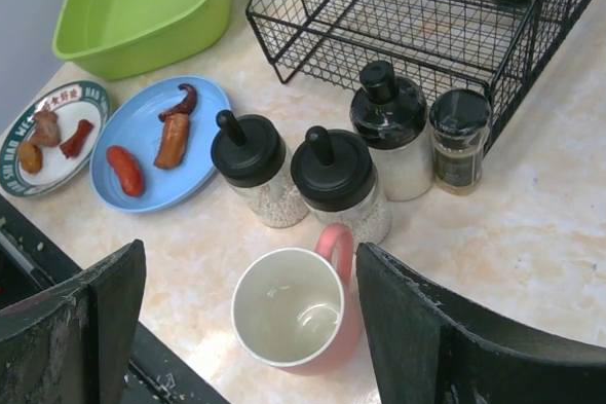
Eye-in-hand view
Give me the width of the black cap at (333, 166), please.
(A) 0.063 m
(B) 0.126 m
(A)
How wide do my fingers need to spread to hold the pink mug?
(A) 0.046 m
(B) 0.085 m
(B)
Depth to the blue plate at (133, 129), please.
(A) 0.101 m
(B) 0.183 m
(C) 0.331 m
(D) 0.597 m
(D)
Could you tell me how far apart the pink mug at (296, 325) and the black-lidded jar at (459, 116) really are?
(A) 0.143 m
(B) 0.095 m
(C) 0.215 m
(C)
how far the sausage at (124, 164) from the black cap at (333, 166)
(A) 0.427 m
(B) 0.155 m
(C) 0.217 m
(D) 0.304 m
(D)
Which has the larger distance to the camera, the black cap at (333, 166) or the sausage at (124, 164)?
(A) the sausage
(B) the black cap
(A)
